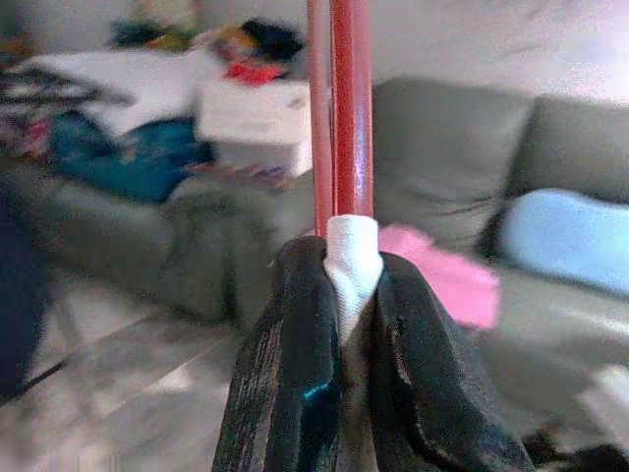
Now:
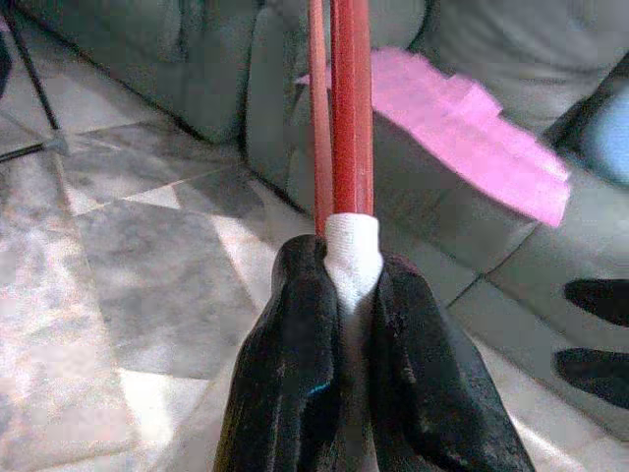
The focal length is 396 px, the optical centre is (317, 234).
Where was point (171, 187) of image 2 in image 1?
[182, 368]
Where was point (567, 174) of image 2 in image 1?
[495, 278]
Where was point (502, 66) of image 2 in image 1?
[423, 208]
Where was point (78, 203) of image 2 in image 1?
[103, 404]
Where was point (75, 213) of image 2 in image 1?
[103, 415]
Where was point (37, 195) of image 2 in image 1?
[68, 406]
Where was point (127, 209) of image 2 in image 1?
[147, 399]
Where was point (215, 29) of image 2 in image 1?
[201, 235]
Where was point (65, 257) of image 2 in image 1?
[99, 458]
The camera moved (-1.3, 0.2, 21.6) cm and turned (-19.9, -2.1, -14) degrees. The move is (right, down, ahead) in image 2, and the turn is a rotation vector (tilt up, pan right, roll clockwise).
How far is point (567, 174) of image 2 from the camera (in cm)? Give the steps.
Match in image 1: (495, 278)
Lens distortion: small
Corrected for the turn = (495, 278) rotated by (19.9, 2.1, 14) degrees = (514, 185)
Parallax in x = 514 − 567 = -53 px
Pixels from centre = 514 − 317 = 197 px
Depth = (focal length × move right − pixels from centre × move ahead) ÷ parallax = (396 × (-1.3) − 197 × 21.6) ÷ (-53) = (-514.8 − 4255.2) ÷ (-53) = -4770 ÷ (-53) = 90.0 cm
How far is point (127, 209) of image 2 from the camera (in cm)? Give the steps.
Match in image 1: (147, 399)
Lens distortion: small
Corrected for the turn = (147, 399) rotated by (19.9, 2.1, 14) degrees = (157, 213)
Parallax in x = 157 − 127 = 30 px
Pixels from centre = 157 − 317 = -160 px
Depth = (focal length × move right − pixels from centre × move ahead) ÷ parallax = (396 × (-1.3) − (-160) × 21.6) ÷ 30 = (-514.8 − (-3456)) ÷ 30 = 2941.2 ÷ 30 = 98.0 cm
